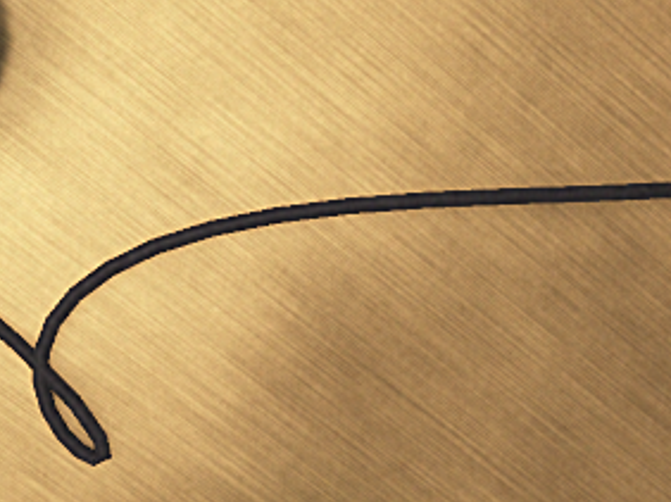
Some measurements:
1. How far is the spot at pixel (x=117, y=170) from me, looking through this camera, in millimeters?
Roughly 240 mm from the viewpoint.
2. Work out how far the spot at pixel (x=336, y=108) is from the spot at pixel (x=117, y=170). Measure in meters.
The distance is about 0.066 m.
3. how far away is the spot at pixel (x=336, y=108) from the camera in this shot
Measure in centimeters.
Estimated at 25.0 cm.
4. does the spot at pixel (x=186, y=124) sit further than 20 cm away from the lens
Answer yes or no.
Yes.
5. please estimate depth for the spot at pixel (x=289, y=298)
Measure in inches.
Somewhere near 9.7 in.
